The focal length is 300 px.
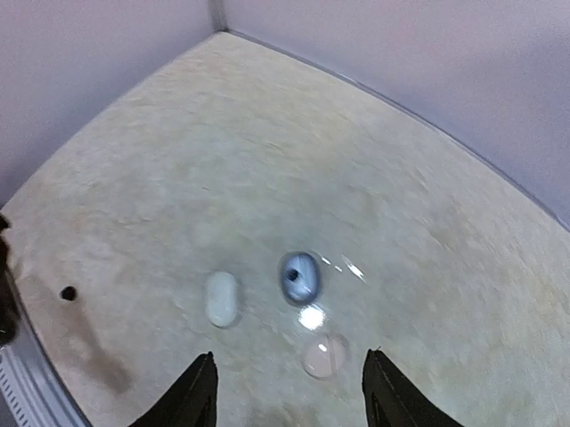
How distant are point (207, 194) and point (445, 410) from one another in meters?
0.439

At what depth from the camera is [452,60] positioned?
15.13 inches

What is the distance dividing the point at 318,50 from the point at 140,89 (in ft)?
1.283

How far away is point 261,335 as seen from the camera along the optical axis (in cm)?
34.0

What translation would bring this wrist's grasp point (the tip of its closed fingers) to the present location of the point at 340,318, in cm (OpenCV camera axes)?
(6.4, 7.4, 25.4)

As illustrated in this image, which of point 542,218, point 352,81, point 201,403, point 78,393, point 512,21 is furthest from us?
point 352,81

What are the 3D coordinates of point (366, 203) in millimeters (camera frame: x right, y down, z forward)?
(113, -13, 420)

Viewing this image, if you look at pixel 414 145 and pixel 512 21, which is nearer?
pixel 512 21

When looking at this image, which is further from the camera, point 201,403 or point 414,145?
point 414,145

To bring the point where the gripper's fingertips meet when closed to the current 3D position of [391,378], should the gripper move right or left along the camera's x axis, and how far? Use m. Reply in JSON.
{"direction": "right", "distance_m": 0.028}

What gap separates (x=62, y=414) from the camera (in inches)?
10.95

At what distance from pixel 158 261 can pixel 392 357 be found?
32.7 centimetres

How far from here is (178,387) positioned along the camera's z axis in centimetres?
7.0

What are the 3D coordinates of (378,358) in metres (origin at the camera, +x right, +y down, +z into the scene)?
(0.029, 0.045, 0.083)

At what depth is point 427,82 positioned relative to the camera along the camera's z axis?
1.471ft

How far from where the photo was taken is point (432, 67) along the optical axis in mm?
420

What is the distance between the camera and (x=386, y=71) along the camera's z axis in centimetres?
49.1

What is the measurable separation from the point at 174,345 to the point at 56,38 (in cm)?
59.8

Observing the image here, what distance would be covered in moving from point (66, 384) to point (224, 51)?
716mm

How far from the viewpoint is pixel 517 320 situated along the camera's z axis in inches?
12.67

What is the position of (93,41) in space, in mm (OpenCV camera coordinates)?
(-403, -359, 478)

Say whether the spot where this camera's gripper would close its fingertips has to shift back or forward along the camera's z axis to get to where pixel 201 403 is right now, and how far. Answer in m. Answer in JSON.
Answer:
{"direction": "back", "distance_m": 0.017}

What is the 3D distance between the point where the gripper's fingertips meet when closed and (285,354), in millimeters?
261

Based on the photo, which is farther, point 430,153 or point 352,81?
point 352,81

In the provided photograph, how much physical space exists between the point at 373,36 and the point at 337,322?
461 mm

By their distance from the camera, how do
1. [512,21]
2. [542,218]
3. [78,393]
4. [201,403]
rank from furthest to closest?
[542,218]
[78,393]
[512,21]
[201,403]

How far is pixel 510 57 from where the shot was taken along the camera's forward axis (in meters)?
0.309
